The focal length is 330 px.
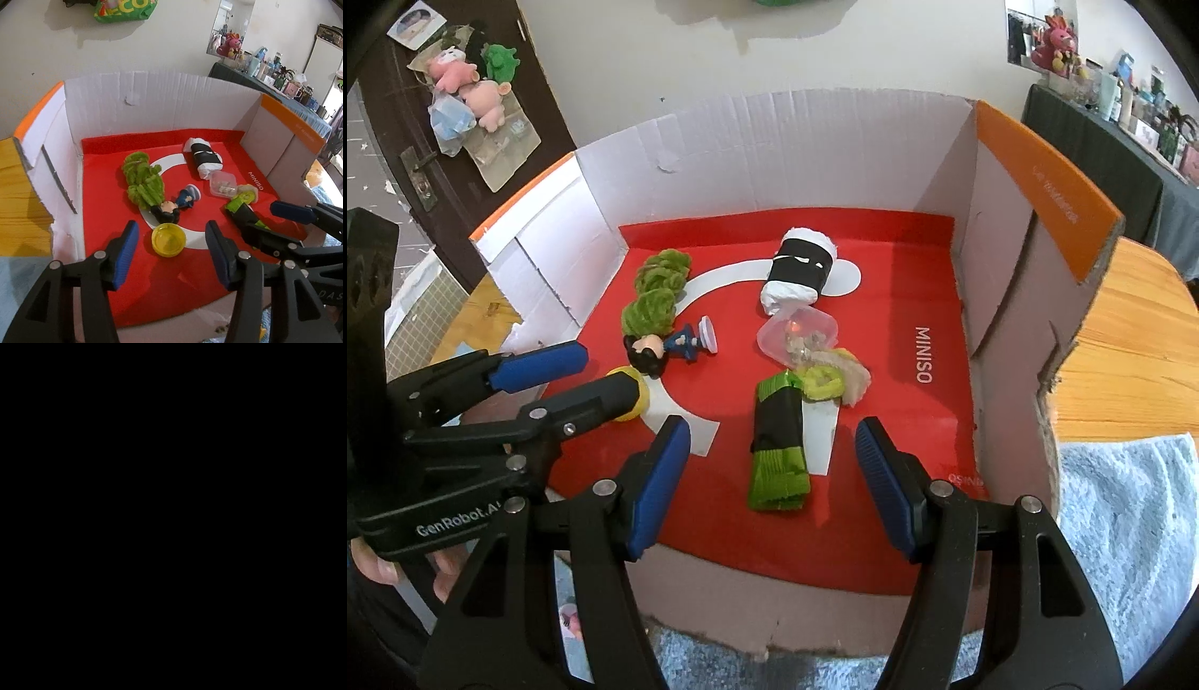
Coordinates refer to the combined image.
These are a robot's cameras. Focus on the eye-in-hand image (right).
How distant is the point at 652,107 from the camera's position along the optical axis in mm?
983

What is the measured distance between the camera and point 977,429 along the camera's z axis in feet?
0.399

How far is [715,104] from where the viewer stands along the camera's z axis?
160 millimetres

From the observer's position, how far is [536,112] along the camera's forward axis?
86.1 cm

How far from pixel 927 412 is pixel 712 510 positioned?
104 mm

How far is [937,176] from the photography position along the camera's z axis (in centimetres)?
15.6

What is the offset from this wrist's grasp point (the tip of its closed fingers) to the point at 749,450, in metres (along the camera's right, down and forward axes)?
(-0.011, 0.014, 0.013)

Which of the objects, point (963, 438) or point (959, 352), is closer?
point (963, 438)

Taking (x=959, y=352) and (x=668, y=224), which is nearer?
(x=959, y=352)

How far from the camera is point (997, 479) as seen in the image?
0.317 ft

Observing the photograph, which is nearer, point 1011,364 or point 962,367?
point 1011,364

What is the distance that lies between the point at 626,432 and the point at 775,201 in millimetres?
168

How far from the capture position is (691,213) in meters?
0.225

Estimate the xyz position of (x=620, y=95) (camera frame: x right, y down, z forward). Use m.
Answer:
(-0.597, -0.966, 0.935)

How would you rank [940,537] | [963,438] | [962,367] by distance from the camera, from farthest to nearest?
[962,367], [963,438], [940,537]

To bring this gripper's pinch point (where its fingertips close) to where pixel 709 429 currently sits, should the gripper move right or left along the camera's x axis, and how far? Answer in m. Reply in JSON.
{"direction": "left", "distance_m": 0.030}

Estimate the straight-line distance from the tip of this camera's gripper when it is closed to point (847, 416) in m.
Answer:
0.036

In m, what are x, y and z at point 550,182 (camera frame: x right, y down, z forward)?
(-0.157, -0.111, 0.176)

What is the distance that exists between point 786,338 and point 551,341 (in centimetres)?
17.3

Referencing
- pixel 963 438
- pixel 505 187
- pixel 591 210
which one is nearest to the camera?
pixel 963 438

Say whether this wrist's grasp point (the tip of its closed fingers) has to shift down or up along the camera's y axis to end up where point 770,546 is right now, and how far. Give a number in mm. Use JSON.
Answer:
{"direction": "down", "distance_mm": 46}

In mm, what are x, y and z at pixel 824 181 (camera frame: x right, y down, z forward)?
(33, -97, 184)

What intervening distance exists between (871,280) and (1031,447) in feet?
0.439

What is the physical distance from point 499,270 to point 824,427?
8.34 inches

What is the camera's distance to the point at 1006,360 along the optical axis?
112mm

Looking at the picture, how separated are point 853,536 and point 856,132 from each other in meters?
0.198

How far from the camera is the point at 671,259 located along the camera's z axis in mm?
205
